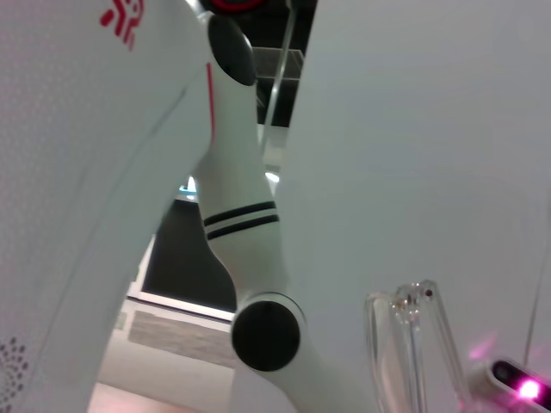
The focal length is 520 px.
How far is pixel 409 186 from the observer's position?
755mm

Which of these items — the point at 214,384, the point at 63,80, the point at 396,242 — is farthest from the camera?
the point at 214,384

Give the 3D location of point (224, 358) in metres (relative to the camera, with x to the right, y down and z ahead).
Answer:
(-0.464, 1.226, 4.250)

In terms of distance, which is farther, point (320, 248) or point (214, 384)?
point (214, 384)

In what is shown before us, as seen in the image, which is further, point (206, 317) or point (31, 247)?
point (206, 317)

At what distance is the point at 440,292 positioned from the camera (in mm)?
731

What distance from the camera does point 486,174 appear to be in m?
0.734

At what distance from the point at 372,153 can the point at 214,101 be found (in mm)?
411

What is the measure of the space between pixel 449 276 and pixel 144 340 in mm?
4034

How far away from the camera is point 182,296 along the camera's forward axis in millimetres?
4957

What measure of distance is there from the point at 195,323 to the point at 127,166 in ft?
15.822

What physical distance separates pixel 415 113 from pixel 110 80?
0.590m

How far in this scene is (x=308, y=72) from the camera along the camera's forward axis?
80.7cm

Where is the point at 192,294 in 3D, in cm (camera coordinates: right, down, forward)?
(-83.7, 82.0, 490.8)

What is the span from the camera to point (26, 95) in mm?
208

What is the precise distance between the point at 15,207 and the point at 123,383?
3896 millimetres

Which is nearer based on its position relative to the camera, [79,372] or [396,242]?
[79,372]

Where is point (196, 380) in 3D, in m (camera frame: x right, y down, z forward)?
(-0.624, 1.276, 3.861)

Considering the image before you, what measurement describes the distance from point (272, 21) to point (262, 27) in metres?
0.088

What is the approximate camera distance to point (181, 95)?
0.326 meters

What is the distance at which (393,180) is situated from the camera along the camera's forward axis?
76.1cm

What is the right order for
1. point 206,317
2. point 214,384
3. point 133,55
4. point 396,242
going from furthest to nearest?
point 206,317 → point 214,384 → point 396,242 → point 133,55

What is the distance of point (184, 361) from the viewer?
4.032 m
